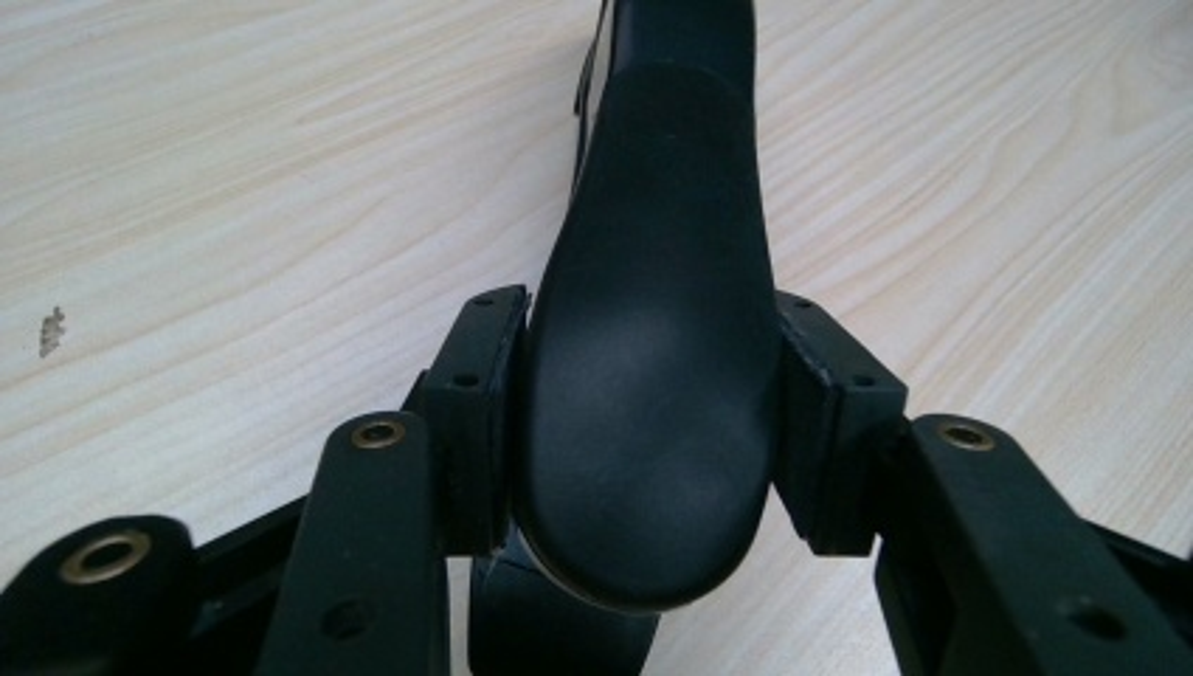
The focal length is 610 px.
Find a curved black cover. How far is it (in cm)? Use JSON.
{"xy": [648, 407], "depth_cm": 8.5}
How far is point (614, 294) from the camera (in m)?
0.091
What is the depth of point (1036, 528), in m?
0.059
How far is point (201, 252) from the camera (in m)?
0.186
